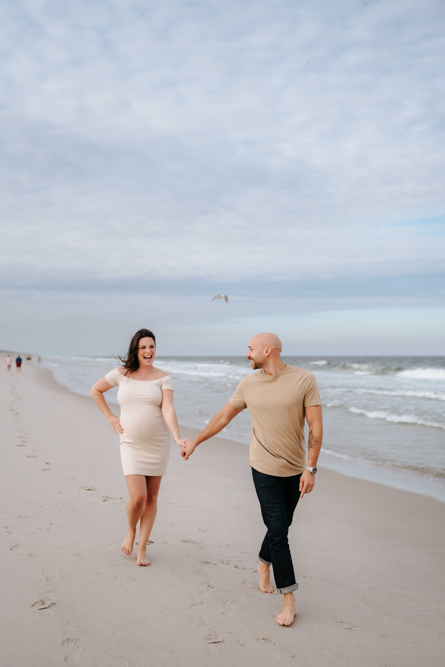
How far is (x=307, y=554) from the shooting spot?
455 cm

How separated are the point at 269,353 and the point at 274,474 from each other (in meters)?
0.86

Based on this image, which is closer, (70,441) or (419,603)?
(419,603)

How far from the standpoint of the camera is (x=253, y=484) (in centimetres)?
748

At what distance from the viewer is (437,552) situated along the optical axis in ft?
16.3

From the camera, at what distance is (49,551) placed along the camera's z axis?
3910 mm

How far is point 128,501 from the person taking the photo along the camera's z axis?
4.32 m

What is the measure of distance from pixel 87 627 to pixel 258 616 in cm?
116

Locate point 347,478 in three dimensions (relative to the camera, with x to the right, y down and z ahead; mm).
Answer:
(2123, 2476, 7926)

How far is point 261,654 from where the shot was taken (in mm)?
2820

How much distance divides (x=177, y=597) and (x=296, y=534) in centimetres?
210

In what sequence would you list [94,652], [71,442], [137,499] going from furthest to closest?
[71,442] → [137,499] → [94,652]

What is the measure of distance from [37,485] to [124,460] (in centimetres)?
248

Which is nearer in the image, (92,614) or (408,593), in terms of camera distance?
(92,614)

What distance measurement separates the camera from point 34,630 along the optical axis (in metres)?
2.83

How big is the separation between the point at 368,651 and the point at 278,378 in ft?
5.89

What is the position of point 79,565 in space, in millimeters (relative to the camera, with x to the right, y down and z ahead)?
(-1150, 1862, 3729)

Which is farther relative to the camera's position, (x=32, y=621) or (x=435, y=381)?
(x=435, y=381)

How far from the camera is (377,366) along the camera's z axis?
57656 millimetres

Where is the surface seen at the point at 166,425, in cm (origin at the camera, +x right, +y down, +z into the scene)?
(-48, 79, 399)

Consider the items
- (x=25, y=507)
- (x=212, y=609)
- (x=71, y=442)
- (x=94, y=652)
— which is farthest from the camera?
(x=71, y=442)

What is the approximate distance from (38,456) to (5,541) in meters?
3.41

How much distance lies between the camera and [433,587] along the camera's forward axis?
4.01m
